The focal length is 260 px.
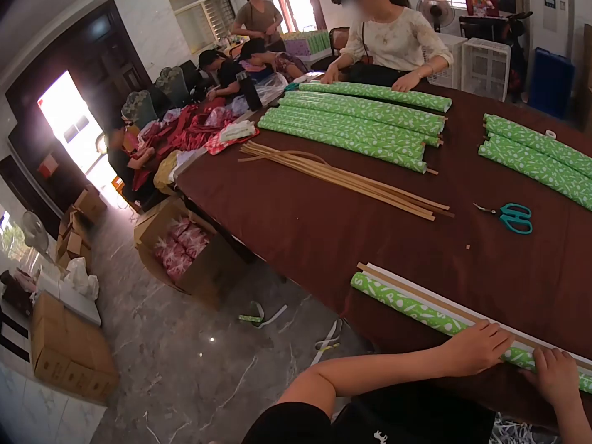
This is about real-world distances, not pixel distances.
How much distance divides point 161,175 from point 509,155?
2025 millimetres

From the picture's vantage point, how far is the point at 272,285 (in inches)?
58.03

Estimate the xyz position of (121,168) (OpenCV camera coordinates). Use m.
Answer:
(-1.613, -0.468, 1.886)

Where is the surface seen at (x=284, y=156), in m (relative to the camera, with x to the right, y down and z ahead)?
(-0.041, -0.209, 0.807)

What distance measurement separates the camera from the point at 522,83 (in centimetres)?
162.6

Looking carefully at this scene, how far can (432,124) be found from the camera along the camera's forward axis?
0.617m

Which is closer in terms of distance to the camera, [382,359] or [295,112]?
[382,359]

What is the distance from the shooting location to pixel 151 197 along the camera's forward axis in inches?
85.59

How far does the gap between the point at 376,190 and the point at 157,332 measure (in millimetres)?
1780

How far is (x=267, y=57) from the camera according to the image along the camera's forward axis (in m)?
1.669

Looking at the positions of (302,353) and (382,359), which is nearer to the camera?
(382,359)

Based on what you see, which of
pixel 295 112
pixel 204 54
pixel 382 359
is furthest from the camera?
pixel 204 54

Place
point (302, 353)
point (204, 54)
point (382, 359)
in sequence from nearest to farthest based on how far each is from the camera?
point (382, 359) → point (302, 353) → point (204, 54)

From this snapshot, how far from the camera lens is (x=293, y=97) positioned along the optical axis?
3.225ft

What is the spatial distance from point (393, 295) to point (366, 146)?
0.441m

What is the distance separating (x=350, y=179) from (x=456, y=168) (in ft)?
0.927

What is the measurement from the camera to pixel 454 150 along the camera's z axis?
1.931 feet

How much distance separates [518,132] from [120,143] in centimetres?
264.1

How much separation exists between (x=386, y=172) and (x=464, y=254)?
0.961 feet

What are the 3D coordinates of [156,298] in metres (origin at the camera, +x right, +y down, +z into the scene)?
(-1.105, 0.579, 1.703)

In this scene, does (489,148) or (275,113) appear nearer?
(489,148)

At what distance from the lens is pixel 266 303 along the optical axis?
140.2cm

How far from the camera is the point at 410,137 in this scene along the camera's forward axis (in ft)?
2.114
